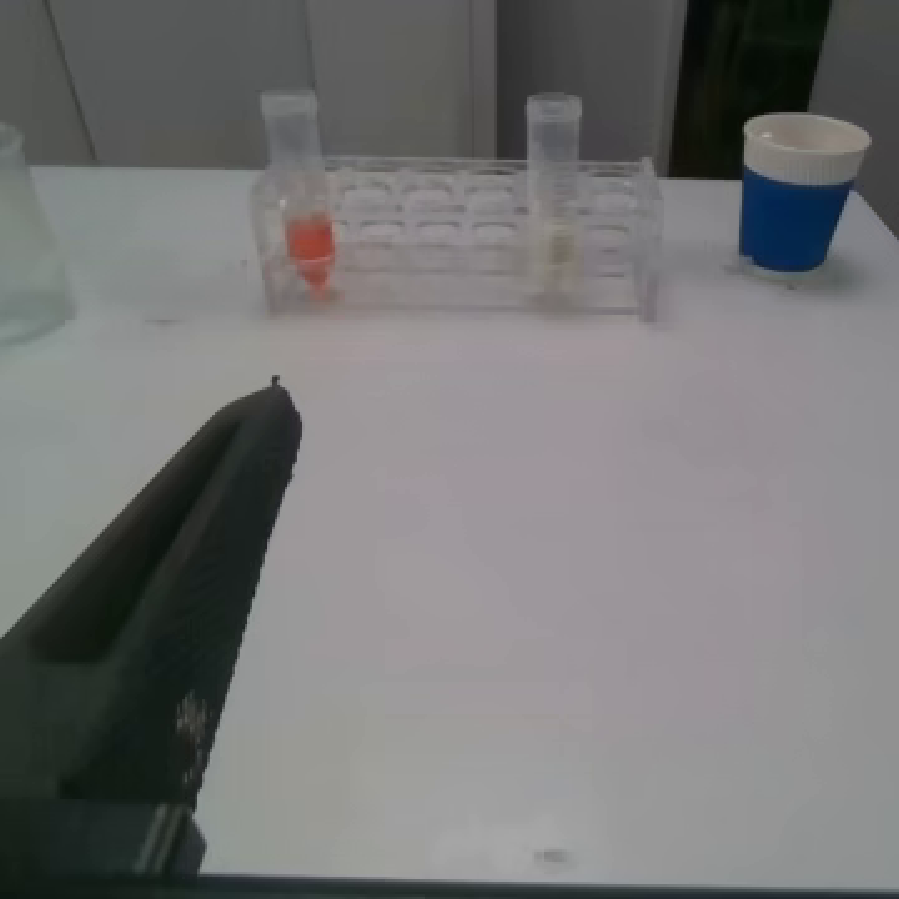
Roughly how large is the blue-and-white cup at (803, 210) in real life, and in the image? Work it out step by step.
Physical size ~ 10.2 cm
Edges: (800, 271), (808, 114)
Size in pixels = sqrt((808 - 800)**2 + (271 - 114)**2) = 157 px
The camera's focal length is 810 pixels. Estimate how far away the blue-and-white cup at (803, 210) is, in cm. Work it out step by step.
Distance = focal length * physical size / size in pixels = 810 * 10.2 / 157 = 52.6 cm
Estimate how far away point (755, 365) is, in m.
0.460
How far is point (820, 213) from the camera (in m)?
0.513
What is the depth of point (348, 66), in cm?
125.1
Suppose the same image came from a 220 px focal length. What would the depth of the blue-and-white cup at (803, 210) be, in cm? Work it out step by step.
Distance = focal length * physical size / size in pixels = 220 * 10.2 / 157 = 14.3 cm
